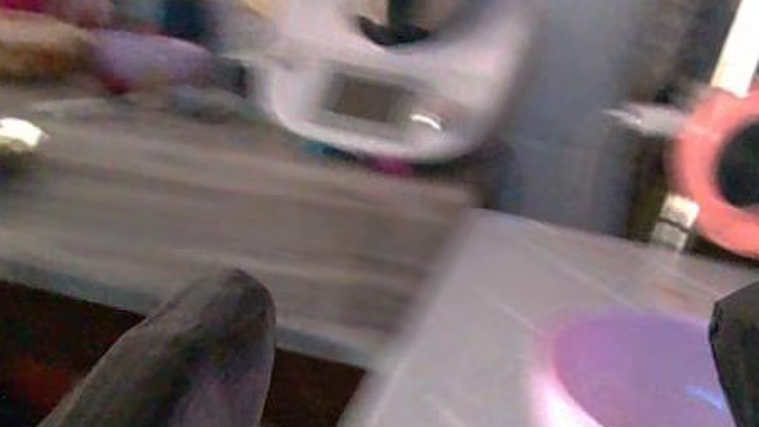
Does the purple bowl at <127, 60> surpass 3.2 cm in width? Yes
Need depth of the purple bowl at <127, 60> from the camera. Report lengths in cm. About 84.1 cm
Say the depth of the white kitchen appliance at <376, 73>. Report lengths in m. About 0.738 m
